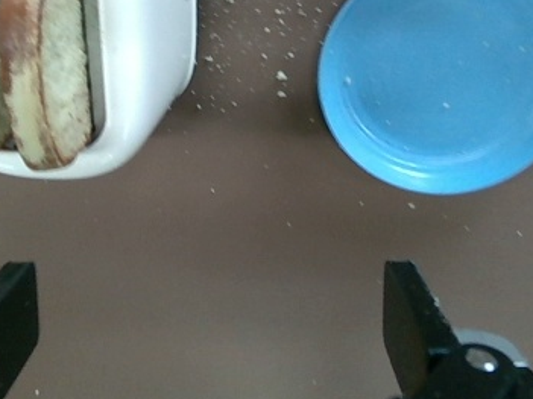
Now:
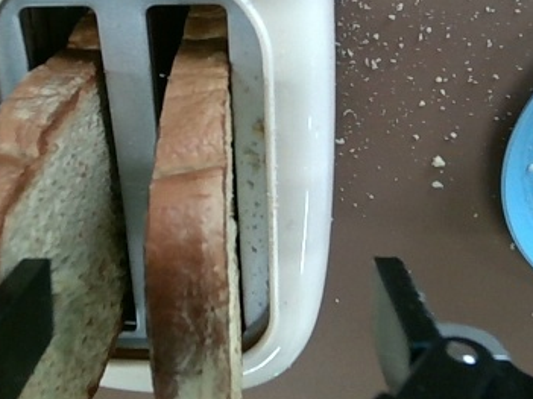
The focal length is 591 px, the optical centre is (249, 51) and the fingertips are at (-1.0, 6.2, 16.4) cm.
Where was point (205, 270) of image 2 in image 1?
[27, 18]
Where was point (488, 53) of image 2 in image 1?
out of view
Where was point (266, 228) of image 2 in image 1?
[101, 53]
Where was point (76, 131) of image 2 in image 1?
out of view
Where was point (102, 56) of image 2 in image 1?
out of view
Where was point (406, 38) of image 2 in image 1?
out of view
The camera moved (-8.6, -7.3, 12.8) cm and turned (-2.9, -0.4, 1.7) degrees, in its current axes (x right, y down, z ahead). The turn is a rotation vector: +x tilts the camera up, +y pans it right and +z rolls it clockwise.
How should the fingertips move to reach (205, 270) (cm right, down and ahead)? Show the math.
Match in image 1: (27, 18)
Lens distortion: small
Without the rotation = (27, 18) rotated by (2.9, 0.4, -1.7) degrees = (30, -5)
Shift in y = -5 - 270 = -275 px
Pixels from centre = -5 - 51 = -56 px
Depth = (focal length * move down - pixels from centre * move ahead) / shift = (591 * (-7.3) - (-56) * 12.8) / (-275) = (-4314.3 - (-716.8)) / (-275) = -3597.5 / (-275) = 13.1 cm
Right of the camera = (x - centre x) * depth / focal length = (205 - 249) * 13.1 / 591 = -1.0 cm
Down from the camera = (y - centre y) * depth / focal length = (270 - 51) * 13.1 / 591 = 4.9 cm
Offset = (right, down, depth) - fingertips = (-1.0, 4.9, 13.1) - (-1.0, 6.2, 16.4) = (0.0, -1.3, -3.3) cm
Would the fingertips close on that exact spot? maybe
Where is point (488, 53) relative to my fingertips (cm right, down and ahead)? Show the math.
Match in image 1: out of view, so can't triangulate
Estimated depth ≈ 33.6 cm
Right of the camera = (x - centre x) * depth / focal length = (488 - 249) * 33.6 / 591 = 13.6 cm
Down from the camera = (y - centre y) * depth / focal length = (53 - 51) * 33.6 / 591 = 0.1 cm
Offset = (right, down, depth) - fingertips = (13.6, 0.1, 33.6) - (-1.0, 6.2, 16.4) = (14.6, -6.1, 17.2) cm
Would the fingertips close on that exact spot? no
